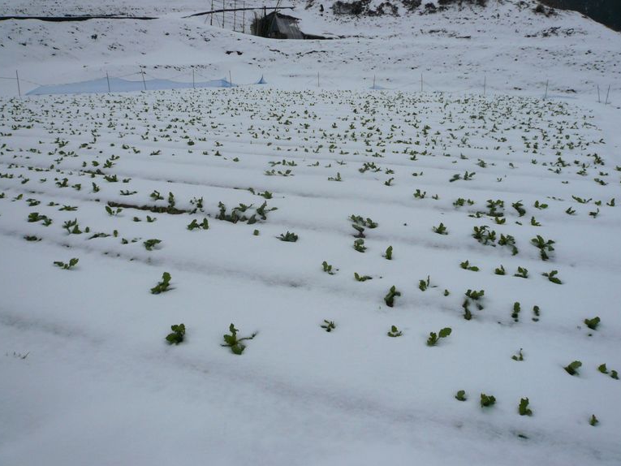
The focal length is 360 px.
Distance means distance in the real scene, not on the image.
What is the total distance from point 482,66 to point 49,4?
75.9 metres

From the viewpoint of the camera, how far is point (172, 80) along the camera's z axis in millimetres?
30917

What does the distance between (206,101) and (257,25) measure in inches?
1535

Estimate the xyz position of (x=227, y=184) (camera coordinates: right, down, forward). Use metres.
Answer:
(-1.55, -0.91, 6.71)

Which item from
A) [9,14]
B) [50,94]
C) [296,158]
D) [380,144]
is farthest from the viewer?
[9,14]

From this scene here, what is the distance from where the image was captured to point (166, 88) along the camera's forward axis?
2730 cm

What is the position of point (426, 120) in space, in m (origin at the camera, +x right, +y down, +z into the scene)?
(4.70, -4.56, 14.40)

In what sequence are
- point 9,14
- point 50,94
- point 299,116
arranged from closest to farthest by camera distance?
point 299,116
point 50,94
point 9,14

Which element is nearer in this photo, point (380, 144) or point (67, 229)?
point (67, 229)

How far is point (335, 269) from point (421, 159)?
5.42 metres

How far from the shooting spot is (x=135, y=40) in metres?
38.4

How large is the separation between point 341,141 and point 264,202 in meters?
5.34

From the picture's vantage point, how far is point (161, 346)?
2978 millimetres

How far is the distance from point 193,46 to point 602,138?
4051cm

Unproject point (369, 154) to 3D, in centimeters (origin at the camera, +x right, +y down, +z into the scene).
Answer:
(147, -195, 884)

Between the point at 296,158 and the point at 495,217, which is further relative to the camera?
the point at 296,158

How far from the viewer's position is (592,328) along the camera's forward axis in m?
3.28

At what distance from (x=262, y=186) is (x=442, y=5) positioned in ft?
185

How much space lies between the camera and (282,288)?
3811mm

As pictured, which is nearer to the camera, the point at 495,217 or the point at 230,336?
the point at 230,336

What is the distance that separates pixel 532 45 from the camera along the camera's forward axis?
122 ft

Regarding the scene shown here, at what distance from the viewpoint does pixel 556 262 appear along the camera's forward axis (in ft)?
14.4

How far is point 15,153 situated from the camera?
9153mm
